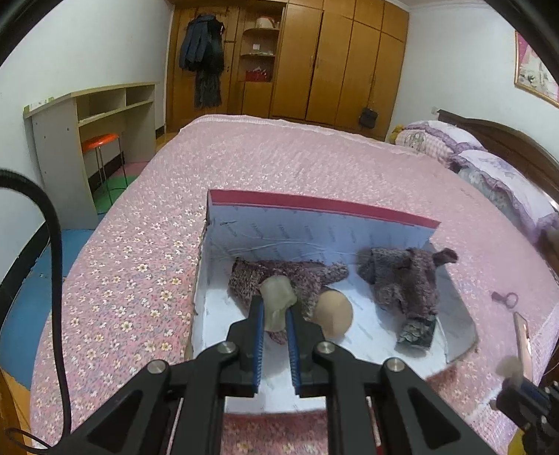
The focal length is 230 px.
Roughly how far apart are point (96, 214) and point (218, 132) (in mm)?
810

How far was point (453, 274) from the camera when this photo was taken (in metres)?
0.303

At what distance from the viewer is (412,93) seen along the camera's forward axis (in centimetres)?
211.3

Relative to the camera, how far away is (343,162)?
67.9 cm

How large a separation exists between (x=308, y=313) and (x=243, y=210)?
10.6cm

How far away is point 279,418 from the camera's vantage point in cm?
13.0

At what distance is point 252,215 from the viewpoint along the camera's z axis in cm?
21.0

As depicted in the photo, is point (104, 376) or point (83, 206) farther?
point (83, 206)

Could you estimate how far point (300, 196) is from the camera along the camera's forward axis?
0.669 feet

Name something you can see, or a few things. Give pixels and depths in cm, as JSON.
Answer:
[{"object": "red cardboard box", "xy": [317, 204], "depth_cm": 21.2}, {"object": "tan ball", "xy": [334, 314], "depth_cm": 17.7}]

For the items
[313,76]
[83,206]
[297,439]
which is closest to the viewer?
[297,439]

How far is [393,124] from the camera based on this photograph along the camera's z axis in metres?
2.586

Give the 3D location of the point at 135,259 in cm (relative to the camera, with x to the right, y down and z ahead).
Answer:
(-16.6, 3.4, 22.4)

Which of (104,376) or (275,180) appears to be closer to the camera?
(104,376)

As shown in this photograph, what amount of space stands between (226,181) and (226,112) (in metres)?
2.916

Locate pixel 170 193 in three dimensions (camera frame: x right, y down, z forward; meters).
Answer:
(-0.193, -0.064, 0.369)

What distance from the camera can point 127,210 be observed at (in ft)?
1.043

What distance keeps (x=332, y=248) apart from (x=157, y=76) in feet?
10.251
